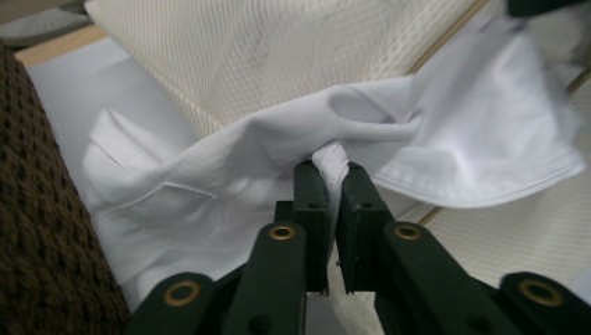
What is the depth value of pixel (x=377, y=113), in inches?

4.5

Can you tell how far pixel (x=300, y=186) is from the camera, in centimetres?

9.0

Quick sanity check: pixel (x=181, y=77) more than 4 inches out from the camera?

yes

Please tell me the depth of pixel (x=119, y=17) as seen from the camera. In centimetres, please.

22.9

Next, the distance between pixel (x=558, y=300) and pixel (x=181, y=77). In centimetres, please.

20.1

